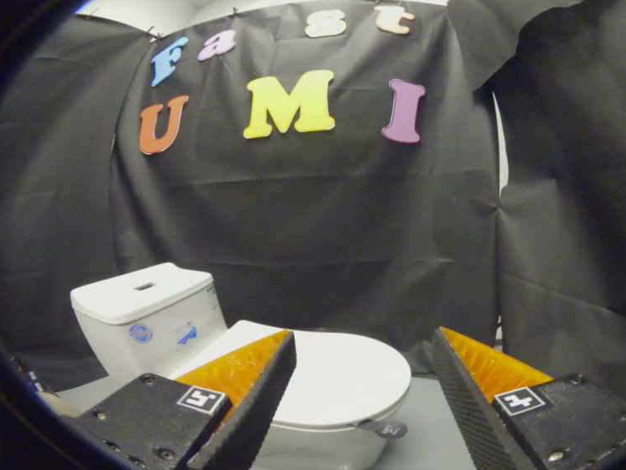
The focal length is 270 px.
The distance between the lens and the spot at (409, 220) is 1052 mm.
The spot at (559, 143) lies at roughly 445 mm from the camera.
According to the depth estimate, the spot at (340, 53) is 962 mm from the camera.
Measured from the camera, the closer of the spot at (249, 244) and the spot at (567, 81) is the spot at (567, 81).
